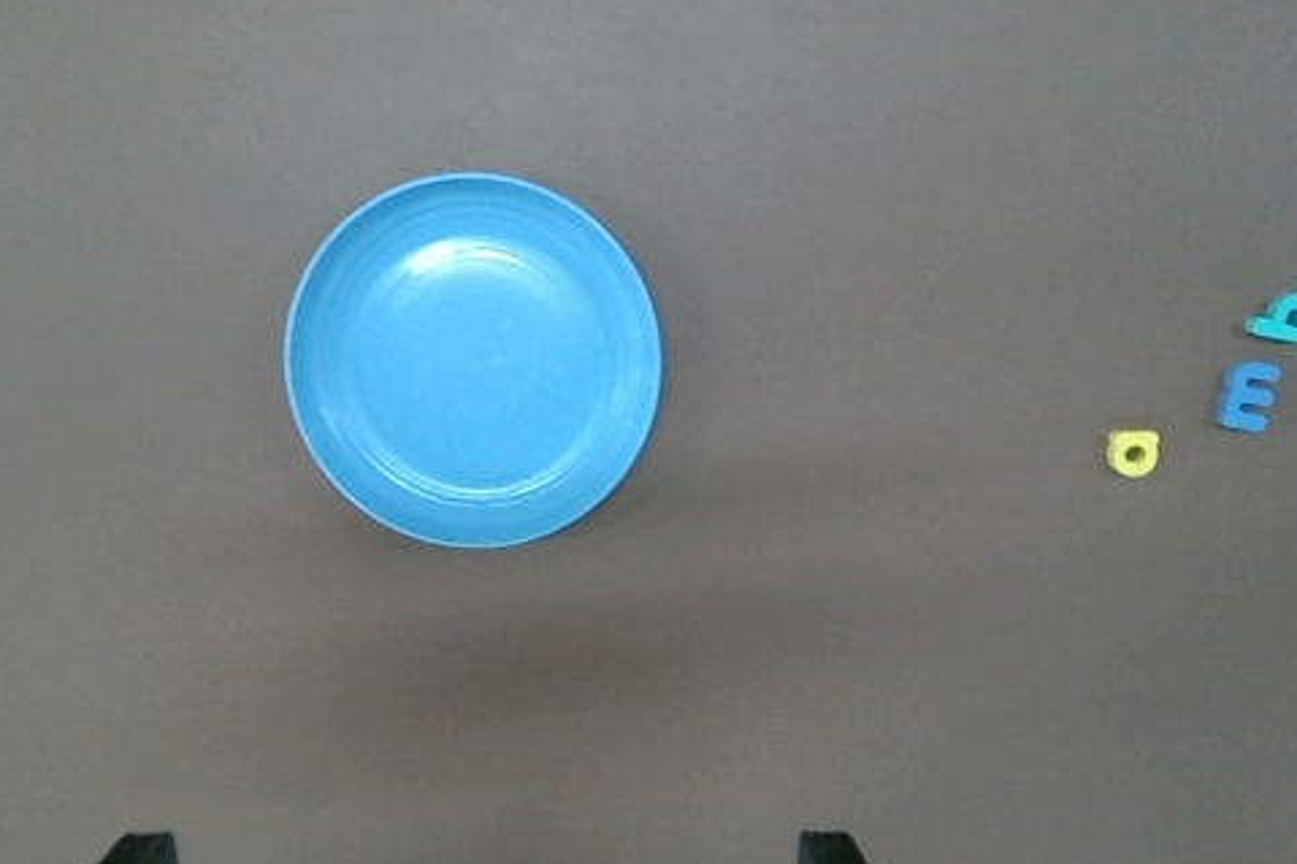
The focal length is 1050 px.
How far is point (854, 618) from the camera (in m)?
0.60
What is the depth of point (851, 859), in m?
0.14
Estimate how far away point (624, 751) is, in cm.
61.6
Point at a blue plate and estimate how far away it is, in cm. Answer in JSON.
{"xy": [475, 366], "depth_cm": 56.9}
